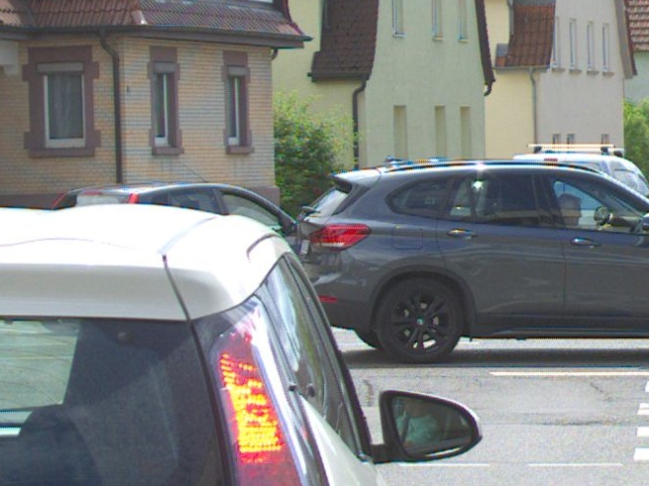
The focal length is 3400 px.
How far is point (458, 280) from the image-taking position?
26783mm

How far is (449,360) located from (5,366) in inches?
868

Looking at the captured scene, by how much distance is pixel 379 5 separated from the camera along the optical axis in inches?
2966

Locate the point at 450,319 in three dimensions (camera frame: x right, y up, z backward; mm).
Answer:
(990, -599, -26801)

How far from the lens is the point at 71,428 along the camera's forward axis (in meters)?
4.94

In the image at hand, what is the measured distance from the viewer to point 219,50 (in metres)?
65.2

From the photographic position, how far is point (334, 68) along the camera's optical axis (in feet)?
247

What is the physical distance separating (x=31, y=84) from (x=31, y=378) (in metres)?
58.3

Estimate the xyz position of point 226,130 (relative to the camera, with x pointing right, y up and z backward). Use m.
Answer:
(-1.89, 2.16, -65.49)

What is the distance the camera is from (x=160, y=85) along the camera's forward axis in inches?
2459

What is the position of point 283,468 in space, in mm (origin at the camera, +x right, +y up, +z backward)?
(-60, -335, -5080)

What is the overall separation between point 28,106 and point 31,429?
5827 centimetres

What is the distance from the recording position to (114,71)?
62.7 meters

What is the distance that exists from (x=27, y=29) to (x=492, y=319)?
35063mm

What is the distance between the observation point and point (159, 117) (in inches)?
2457

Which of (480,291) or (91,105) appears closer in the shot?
(480,291)

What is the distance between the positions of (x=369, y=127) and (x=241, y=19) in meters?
10.7

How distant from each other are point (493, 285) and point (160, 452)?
21.8 m

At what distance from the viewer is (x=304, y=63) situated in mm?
75470
